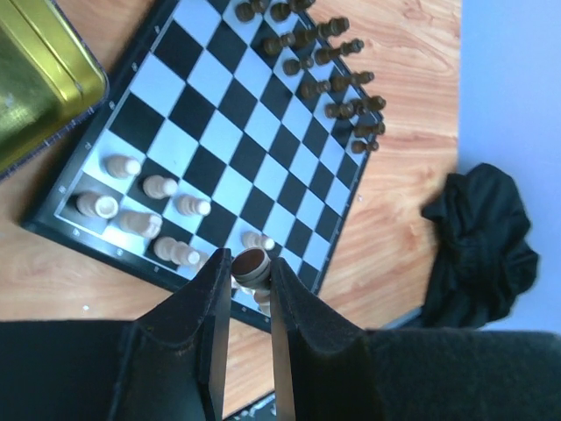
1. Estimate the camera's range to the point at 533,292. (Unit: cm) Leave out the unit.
66.6
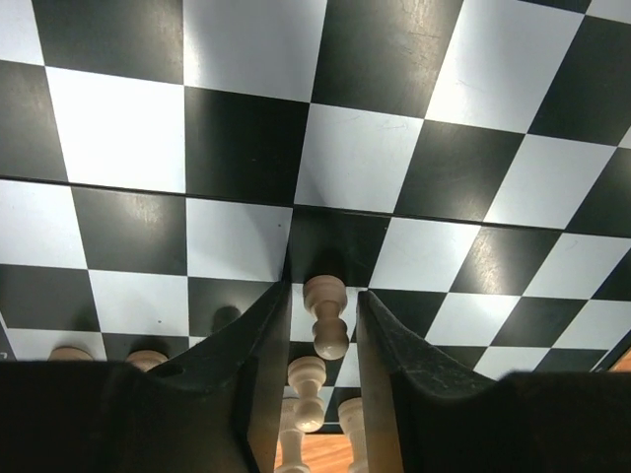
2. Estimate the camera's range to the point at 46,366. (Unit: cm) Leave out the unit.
3.4
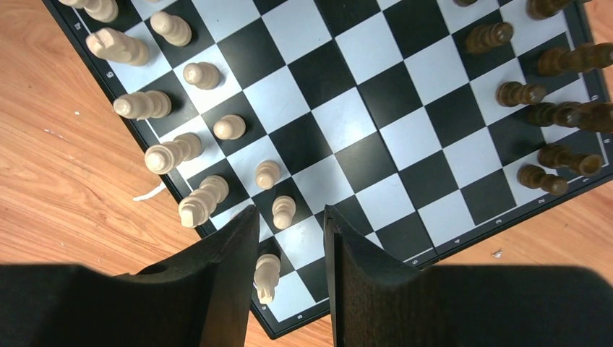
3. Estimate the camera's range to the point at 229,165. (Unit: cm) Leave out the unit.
20.6
